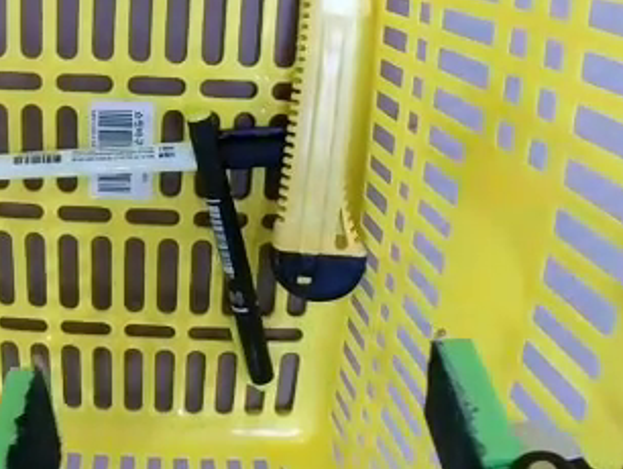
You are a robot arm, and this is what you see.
Input: Tell me if the utility knife at <326, 113> is beyond 20 inches from the camera.
Output: no
Input: Tell me if pixel <497, 192> is beyond 6 inches from the camera.
Output: yes
Input: Tell me if pixel <300, 329> is beyond 30 inches from the camera.
Output: no
Input: Tell me if the thin black pen at <229, 257> is beyond 20 inches from the camera.
Output: no
Input: Tell me if the white marker at <84, 164> is beyond 20 inches from the camera.
Output: no
